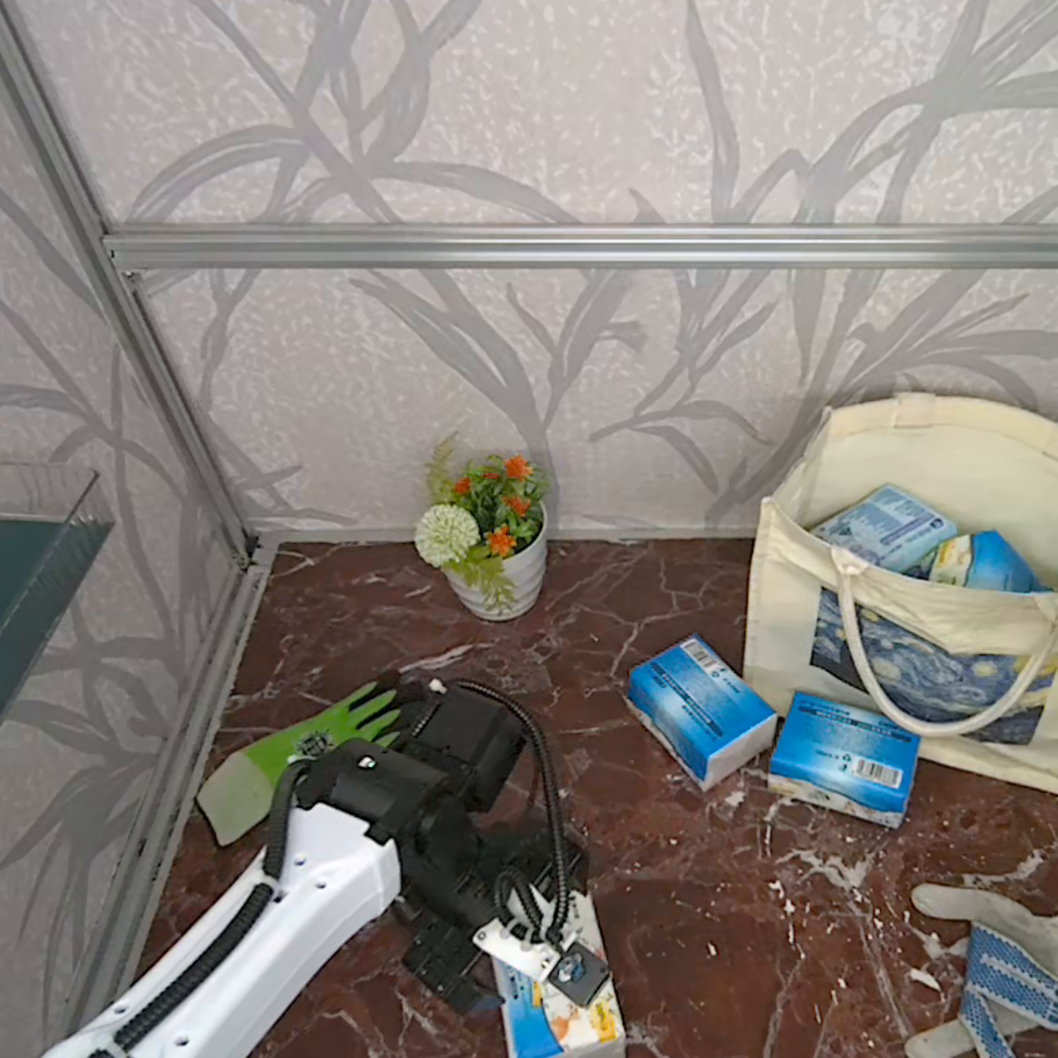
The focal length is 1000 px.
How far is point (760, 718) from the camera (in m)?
0.989
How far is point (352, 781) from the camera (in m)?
0.567
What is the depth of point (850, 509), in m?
1.004
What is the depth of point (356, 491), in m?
1.216
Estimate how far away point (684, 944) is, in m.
0.906
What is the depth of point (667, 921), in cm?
92.6
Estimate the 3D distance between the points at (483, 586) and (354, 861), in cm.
53.5
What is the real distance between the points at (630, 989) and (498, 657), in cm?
40.0
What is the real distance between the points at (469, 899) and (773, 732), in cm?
42.4
